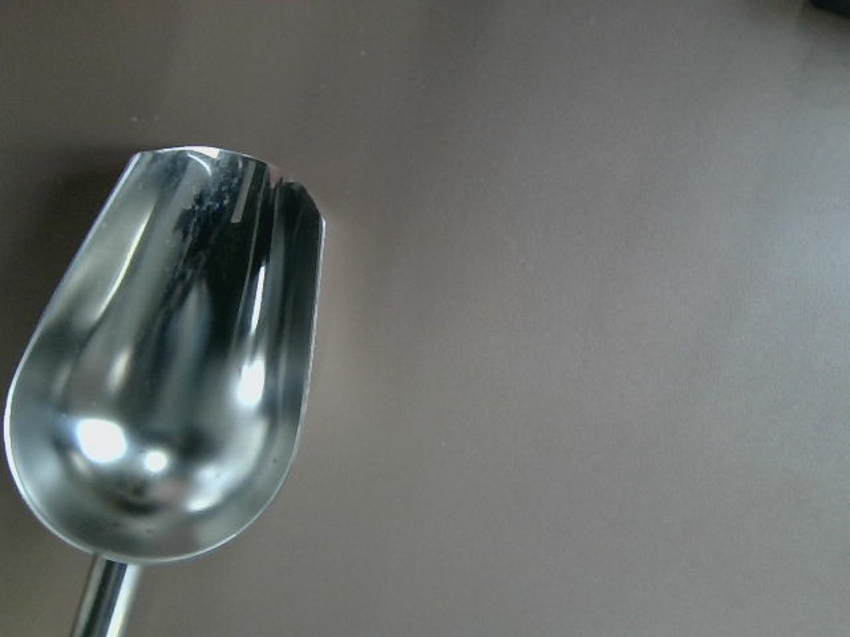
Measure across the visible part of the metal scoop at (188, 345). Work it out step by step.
Actual span ≈ 15.0 cm
Opposite edges: (86, 551), (275, 172)
Apparent span = √((275 − 86)² + (551 − 172)²) = 424 px
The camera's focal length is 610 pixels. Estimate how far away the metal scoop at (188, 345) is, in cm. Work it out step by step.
Depth = focal length × actual span / apparent span = 610 × 15.0 / 424 = 21.6 cm
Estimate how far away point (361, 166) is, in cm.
24.2
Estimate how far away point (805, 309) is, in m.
0.27
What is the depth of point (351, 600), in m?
0.28
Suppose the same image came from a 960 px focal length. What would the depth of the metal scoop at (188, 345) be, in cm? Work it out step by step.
Depth = focal length × actual span / apparent span = 960 × 15.0 / 424 = 34.0 cm
